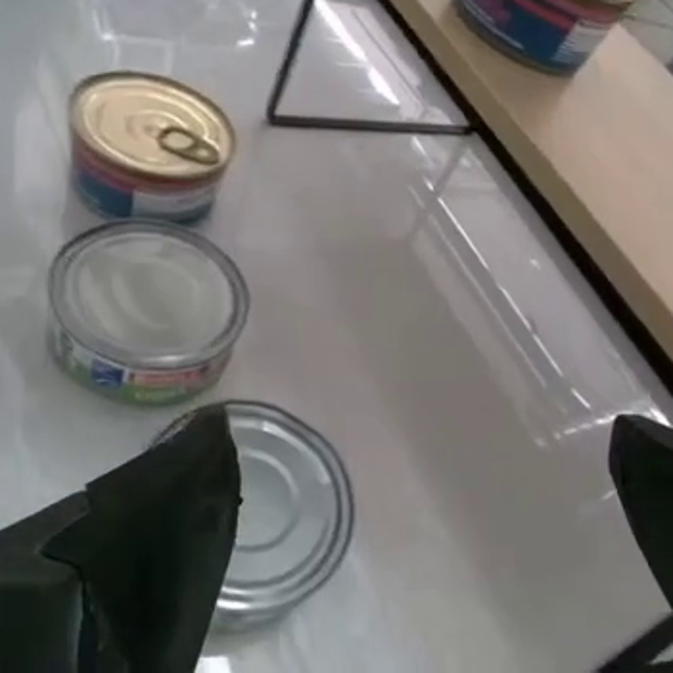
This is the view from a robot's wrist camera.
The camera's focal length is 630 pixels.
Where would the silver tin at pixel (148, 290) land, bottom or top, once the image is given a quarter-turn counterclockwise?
bottom
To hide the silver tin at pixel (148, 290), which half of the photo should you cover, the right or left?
left
